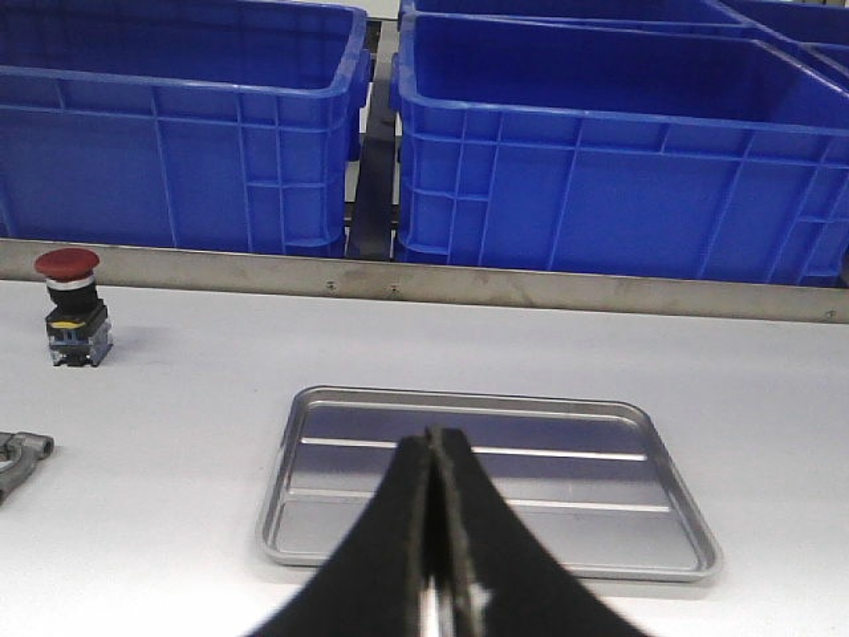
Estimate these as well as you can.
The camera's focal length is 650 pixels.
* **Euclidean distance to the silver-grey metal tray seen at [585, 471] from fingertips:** 308 millimeters
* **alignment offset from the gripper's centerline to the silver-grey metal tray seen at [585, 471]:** right: 96 millimeters / down: 166 millimeters
